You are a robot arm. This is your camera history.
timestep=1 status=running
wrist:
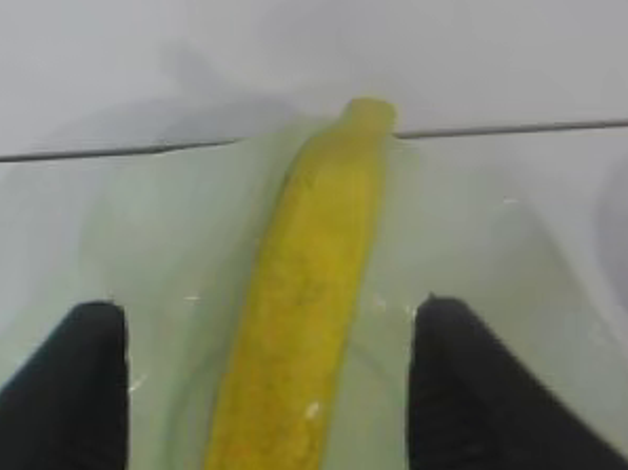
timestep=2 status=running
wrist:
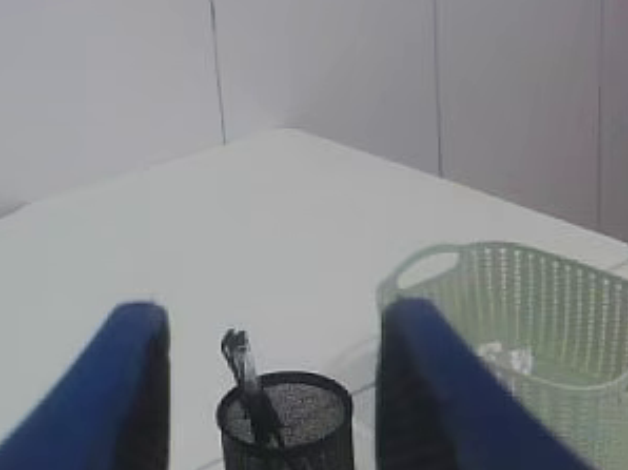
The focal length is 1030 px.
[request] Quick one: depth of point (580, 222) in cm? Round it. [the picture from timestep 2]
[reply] 205
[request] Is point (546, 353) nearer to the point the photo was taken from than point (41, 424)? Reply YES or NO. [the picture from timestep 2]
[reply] NO.
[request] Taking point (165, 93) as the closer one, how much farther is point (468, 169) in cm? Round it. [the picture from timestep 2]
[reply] 44
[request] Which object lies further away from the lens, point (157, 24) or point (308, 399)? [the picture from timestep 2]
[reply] point (157, 24)
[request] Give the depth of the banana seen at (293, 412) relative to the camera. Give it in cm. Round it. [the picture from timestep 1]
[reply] 36
